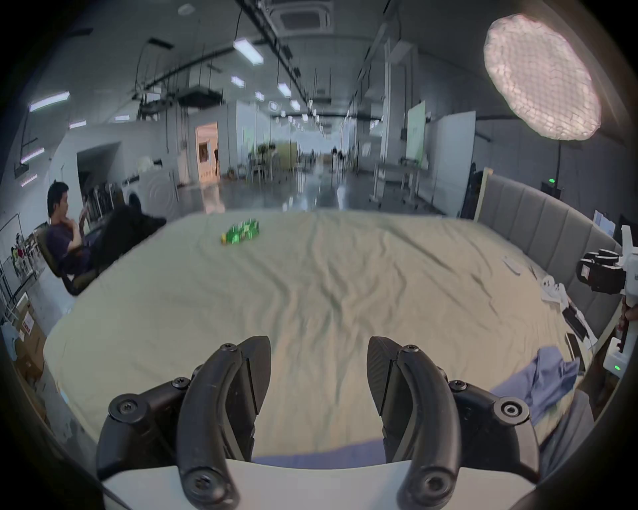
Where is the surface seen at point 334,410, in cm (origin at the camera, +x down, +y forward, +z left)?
(22.4, 21.4, -2.3)

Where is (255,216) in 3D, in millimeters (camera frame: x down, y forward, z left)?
(-208, 947, 335)

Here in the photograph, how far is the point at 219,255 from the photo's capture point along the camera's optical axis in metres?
0.59

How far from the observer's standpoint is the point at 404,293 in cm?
44.0

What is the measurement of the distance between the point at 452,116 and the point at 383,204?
2128 millimetres

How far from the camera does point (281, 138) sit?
6.22m

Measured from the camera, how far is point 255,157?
219.66 inches

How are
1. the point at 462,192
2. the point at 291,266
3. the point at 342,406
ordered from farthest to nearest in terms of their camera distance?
1. the point at 462,192
2. the point at 291,266
3. the point at 342,406

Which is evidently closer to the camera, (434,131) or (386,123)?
(434,131)

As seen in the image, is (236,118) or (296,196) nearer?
(296,196)

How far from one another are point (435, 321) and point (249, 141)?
307.26 inches

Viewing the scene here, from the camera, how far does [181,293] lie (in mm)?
411

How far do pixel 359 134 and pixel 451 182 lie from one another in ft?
16.26

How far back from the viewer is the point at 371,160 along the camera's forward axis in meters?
6.45

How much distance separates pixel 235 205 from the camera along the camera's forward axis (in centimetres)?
321.9

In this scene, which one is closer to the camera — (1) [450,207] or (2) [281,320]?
(2) [281,320]

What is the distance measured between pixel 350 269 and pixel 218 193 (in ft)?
16.08

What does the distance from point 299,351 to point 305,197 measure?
3544 mm

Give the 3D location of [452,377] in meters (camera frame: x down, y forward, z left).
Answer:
(0.217, 0.234, -0.236)

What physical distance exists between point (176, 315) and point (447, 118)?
413.9 cm

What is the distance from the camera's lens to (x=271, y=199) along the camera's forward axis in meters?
3.47

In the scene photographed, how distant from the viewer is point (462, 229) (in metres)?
0.86

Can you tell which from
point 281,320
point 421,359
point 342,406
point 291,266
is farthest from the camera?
point 291,266
